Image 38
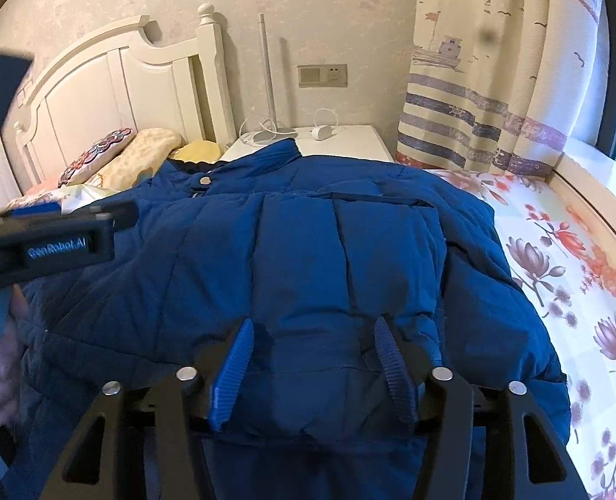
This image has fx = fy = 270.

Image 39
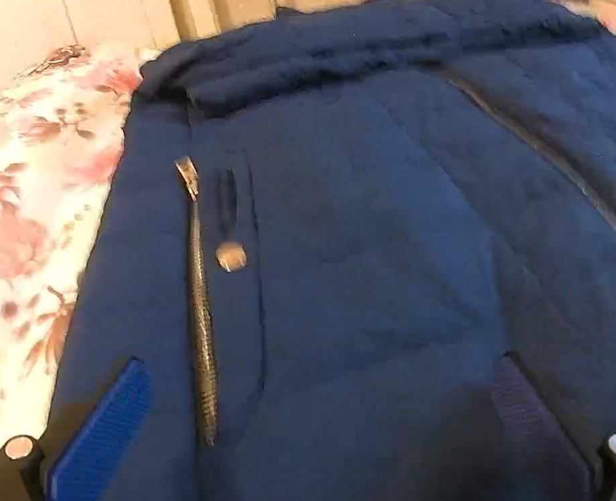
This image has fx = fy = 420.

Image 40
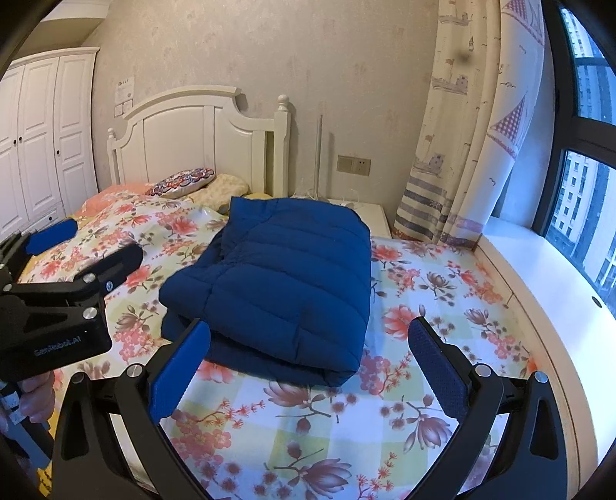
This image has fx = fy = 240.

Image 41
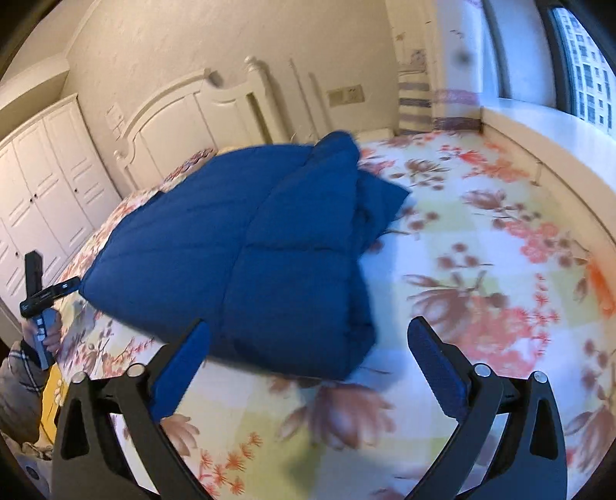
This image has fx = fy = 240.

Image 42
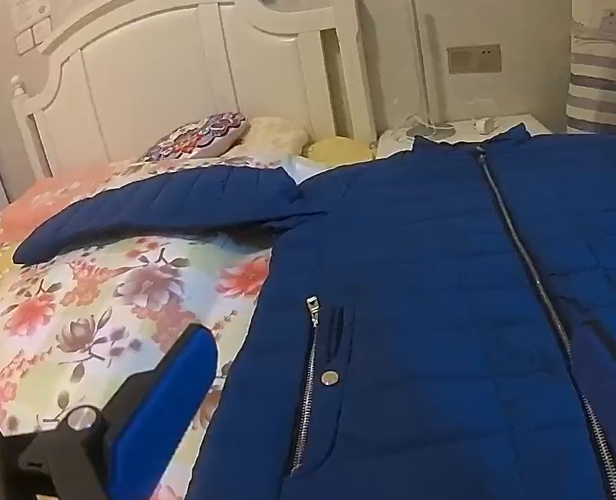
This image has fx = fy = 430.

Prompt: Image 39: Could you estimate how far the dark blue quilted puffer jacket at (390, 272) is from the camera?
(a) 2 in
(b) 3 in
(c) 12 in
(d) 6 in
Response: d

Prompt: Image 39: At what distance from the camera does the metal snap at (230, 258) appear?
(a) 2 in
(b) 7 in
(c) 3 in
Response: b

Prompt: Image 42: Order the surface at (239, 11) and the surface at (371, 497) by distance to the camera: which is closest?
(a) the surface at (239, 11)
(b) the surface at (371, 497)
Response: b

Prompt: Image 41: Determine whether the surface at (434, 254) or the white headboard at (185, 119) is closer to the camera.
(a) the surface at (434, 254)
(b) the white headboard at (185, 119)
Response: a

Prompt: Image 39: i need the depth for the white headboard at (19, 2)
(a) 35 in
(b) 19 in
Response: a

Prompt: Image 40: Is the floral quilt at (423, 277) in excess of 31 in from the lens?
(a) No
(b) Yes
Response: a

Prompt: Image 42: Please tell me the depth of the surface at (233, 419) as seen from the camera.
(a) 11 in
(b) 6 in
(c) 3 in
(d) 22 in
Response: a

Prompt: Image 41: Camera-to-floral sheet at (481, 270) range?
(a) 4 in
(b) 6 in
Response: b

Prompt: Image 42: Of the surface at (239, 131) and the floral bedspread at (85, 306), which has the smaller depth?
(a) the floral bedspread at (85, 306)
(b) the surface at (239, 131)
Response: a

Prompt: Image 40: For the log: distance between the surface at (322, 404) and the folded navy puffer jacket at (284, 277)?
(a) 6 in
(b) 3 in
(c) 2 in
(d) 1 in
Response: a

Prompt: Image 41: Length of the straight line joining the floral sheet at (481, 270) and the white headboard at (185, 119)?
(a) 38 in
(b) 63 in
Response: b

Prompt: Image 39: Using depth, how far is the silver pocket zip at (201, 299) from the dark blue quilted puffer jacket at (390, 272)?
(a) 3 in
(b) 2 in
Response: a

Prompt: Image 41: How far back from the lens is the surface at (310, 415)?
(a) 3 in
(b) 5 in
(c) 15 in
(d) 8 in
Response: b

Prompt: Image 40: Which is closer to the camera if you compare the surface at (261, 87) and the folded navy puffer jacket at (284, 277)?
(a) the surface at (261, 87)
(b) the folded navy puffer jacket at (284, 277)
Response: b

